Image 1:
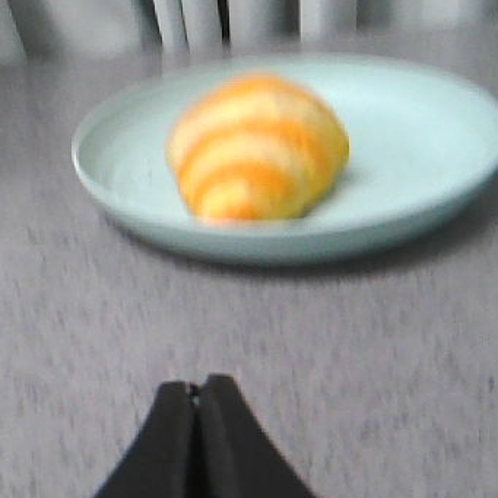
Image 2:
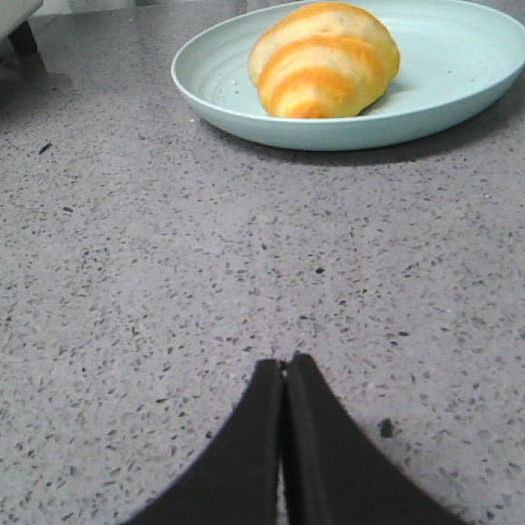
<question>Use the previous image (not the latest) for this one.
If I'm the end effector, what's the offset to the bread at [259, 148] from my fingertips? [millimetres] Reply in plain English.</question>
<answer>24 mm to the right, 3 mm up and 187 mm forward from the fingertips.</answer>
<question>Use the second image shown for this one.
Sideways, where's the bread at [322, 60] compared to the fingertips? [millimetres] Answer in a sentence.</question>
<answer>My estimate is 17 mm to the right.</answer>
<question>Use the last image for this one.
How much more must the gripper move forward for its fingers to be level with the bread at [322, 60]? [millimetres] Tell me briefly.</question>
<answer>Roughly 181 mm.</answer>
